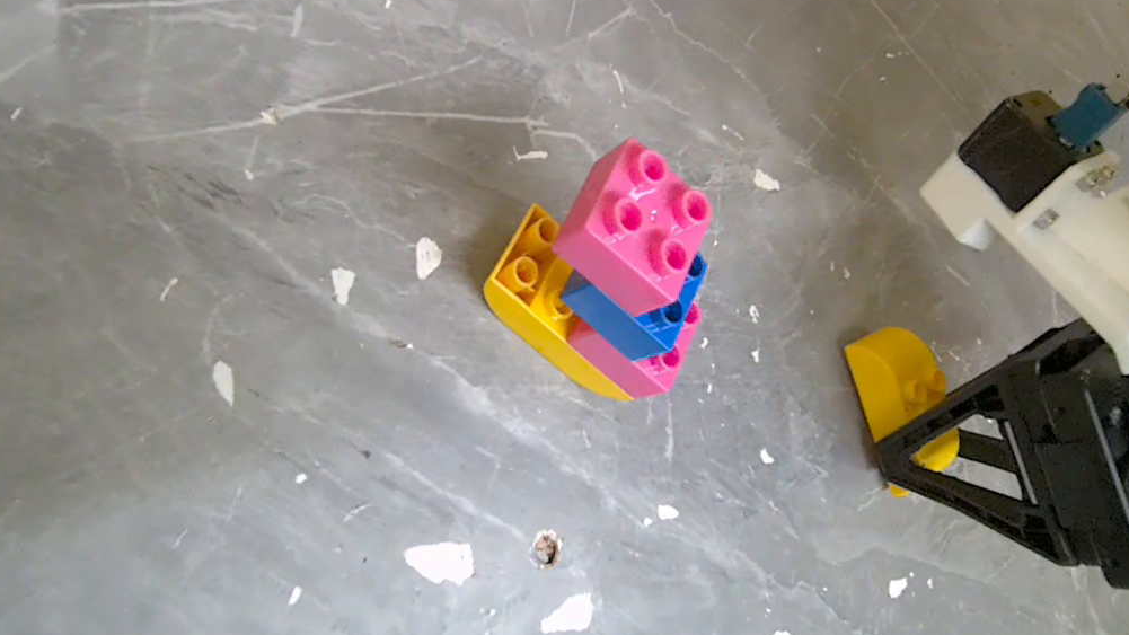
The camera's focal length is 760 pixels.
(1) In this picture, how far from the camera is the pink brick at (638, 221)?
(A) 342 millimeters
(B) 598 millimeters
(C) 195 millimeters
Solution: C
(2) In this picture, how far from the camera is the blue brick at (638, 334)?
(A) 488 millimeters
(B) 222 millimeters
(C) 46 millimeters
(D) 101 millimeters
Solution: B
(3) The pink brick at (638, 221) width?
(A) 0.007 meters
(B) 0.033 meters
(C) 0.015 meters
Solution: B
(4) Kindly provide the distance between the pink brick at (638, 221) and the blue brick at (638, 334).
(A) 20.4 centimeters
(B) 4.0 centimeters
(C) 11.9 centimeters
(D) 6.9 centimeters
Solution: B
